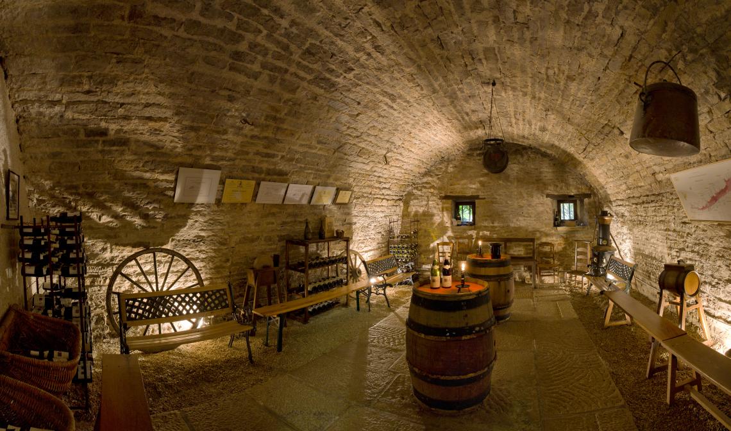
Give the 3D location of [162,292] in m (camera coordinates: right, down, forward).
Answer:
(-2.01, 0.76, 3.57)

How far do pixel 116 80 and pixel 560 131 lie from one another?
18.0 feet

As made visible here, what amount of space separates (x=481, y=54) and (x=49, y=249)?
12.7ft

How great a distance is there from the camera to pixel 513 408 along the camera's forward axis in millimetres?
2678

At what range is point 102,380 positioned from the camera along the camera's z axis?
7.29ft

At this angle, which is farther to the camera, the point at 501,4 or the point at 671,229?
the point at 671,229

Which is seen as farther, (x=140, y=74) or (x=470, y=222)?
(x=470, y=222)

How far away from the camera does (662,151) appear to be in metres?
2.46

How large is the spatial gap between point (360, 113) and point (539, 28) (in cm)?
234

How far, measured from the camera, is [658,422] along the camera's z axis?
2.52 metres

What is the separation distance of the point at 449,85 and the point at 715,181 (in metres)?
2.63

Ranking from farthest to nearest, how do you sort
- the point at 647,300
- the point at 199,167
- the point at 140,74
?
the point at 647,300, the point at 199,167, the point at 140,74

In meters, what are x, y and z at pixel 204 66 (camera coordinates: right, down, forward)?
(-1.35, -1.26, 3.04)

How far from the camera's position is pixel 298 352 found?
12.6ft

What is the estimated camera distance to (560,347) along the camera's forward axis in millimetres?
3852

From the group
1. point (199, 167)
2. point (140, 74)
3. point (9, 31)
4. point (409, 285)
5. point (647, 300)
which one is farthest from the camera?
point (409, 285)

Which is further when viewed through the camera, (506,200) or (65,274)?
(506,200)

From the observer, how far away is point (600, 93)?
341cm

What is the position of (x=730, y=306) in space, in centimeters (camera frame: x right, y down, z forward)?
(338, 84, 334)

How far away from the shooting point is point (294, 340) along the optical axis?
166 inches

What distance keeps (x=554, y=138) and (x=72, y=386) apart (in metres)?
6.81

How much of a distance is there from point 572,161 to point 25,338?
7.94 meters

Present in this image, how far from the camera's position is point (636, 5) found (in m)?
2.13
